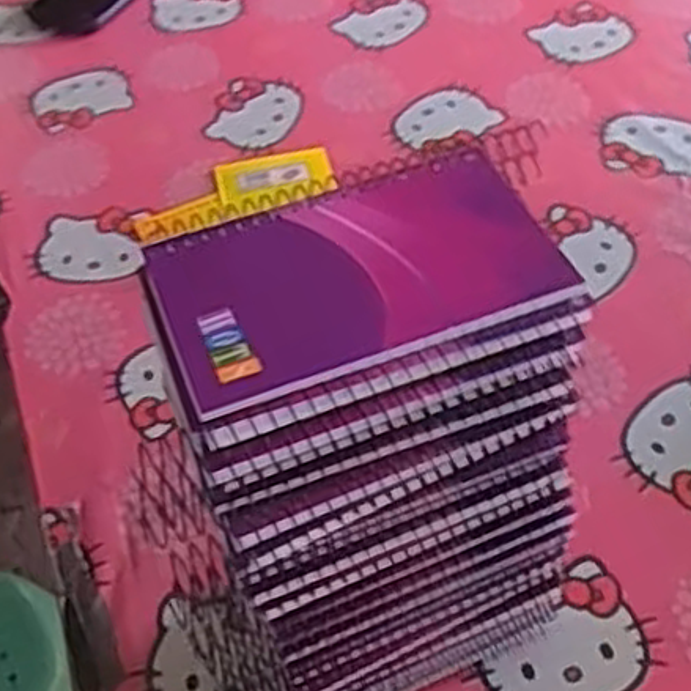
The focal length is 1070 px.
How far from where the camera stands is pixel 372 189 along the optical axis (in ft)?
1.26

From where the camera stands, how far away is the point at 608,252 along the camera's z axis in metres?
0.69

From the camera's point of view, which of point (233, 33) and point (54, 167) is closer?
point (54, 167)

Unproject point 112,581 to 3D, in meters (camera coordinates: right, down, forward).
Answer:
(-0.118, 0.120, 0.553)

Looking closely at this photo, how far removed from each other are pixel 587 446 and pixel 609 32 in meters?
0.42

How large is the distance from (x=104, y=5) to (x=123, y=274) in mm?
338

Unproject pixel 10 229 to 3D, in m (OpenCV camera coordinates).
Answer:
(-0.234, -0.082, 0.744)

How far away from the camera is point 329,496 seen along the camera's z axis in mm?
360

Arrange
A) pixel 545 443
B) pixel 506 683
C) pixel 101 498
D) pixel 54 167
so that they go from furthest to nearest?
pixel 54 167, pixel 101 498, pixel 506 683, pixel 545 443

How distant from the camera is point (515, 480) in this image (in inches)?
16.18

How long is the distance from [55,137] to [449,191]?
522 millimetres

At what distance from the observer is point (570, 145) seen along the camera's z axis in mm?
758

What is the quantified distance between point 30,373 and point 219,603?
313 millimetres

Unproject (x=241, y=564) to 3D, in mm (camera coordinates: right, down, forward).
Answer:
(-35, 74, 367)

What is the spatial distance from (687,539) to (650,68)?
0.42 m

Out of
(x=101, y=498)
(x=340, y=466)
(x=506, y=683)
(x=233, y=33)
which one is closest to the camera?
(x=340, y=466)

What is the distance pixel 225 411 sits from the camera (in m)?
0.33

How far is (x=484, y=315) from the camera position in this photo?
342mm

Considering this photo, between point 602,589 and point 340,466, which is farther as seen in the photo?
point 602,589

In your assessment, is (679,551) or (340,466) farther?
(679,551)

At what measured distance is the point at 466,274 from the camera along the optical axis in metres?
0.35

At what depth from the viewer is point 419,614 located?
0.45m

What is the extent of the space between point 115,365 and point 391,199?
0.31 meters
